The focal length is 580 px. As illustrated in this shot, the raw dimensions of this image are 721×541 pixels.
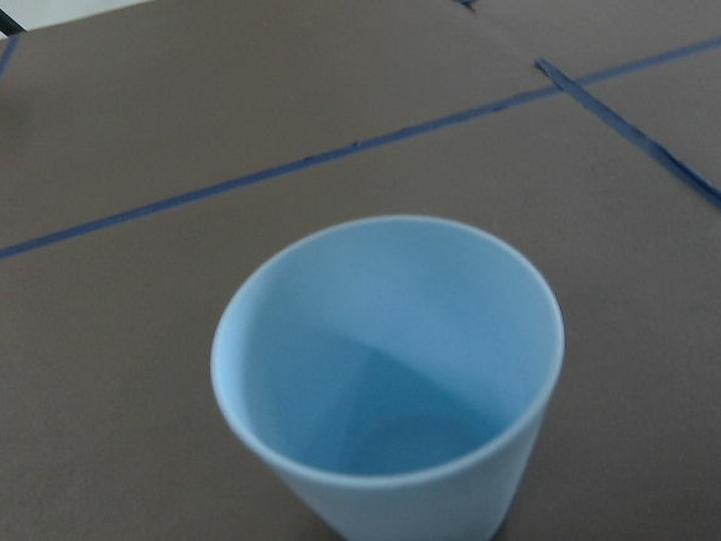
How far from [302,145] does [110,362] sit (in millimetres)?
157

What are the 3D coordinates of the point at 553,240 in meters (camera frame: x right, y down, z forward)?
(0.081, -0.013, 0.240)

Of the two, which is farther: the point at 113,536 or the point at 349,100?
the point at 349,100

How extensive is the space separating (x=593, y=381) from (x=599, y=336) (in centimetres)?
1.9

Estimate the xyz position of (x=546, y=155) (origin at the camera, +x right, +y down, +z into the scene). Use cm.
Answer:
(9.0, -5.6, 27.8)

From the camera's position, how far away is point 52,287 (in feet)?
0.935

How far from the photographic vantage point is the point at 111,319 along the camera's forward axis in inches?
10.29

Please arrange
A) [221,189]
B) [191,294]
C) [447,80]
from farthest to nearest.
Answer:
[447,80] → [221,189] → [191,294]

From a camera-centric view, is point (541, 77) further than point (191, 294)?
Yes

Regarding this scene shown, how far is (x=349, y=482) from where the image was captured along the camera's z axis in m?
0.114

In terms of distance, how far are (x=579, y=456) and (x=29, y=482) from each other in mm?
194

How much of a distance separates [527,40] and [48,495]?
34.4 centimetres

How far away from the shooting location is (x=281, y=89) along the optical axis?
38.1cm

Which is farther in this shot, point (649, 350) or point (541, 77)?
point (541, 77)

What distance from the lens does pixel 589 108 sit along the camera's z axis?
0.296m

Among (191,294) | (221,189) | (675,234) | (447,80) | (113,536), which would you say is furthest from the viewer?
(447,80)

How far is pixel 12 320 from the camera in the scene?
0.273 metres

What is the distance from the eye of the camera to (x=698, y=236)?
8.92 inches

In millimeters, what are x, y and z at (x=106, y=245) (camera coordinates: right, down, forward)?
(-131, -13, 300)

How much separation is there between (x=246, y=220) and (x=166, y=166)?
8.6cm

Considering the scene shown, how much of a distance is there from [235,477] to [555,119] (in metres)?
0.229

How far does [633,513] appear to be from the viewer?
0.535 ft

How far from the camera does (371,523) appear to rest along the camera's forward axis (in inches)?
5.23
